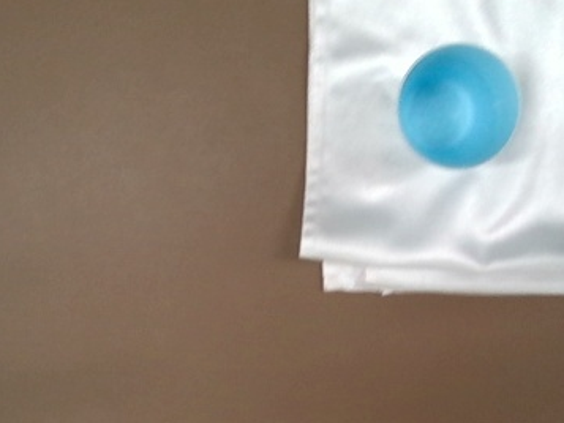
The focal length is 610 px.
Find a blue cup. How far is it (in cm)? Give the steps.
Location: (458, 103)
Edges: (398, 105), (518, 105)
Span in the image = 518 - 398 = 120 px
Actual span ~ 8.4 cm
Depth = focal length * actual span / span in the image = 610 * 8.4 / 120 = 42.7 cm
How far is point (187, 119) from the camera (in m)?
0.458
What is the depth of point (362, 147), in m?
0.459
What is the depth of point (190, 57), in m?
0.449
